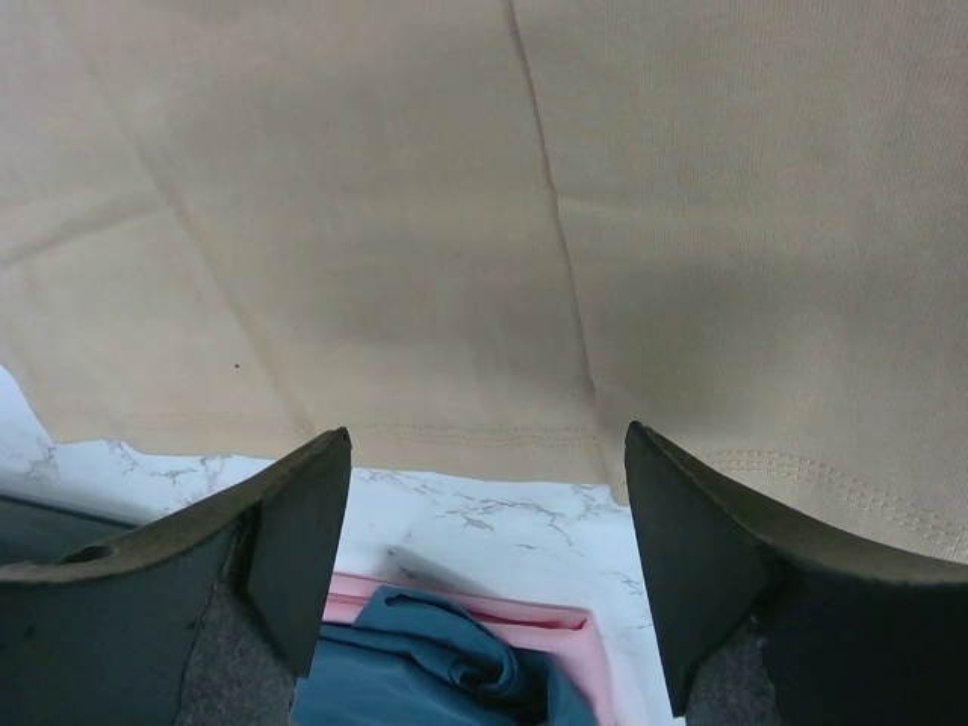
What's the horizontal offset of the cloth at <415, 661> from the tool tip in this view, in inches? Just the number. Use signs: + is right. -1.4
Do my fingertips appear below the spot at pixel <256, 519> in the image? no
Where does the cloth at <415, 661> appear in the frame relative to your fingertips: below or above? below
